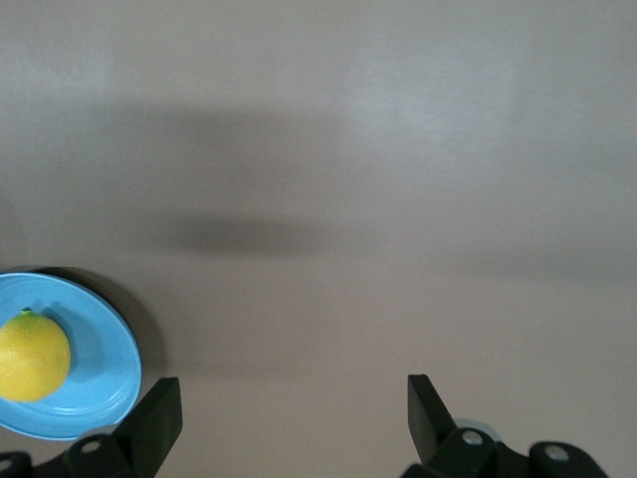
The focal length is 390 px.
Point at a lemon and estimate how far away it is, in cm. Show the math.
Location: (33, 356)
Endpoints: (35, 313), (35, 400)
Apparent span = 400 − 313 = 87 px
Physical span ≈ 8.1 cm
Depth = focal length × physical span / apparent span = 390 × 8.1 / 87 = 36.3 cm
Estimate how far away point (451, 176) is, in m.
0.350
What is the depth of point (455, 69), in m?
0.322
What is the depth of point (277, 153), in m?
0.345
